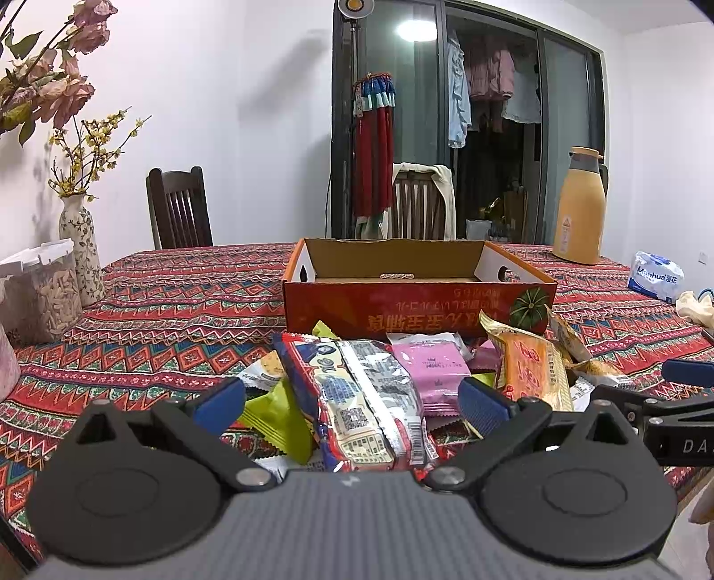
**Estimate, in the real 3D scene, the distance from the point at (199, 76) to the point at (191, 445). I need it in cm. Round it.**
Approx. 150 cm

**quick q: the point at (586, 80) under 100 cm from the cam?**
No

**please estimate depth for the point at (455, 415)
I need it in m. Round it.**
Approx. 0.23 m

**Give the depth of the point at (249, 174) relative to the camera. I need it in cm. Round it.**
Approx. 185 cm

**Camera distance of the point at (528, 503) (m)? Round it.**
Approx. 0.05 m

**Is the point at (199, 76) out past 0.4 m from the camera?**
Yes

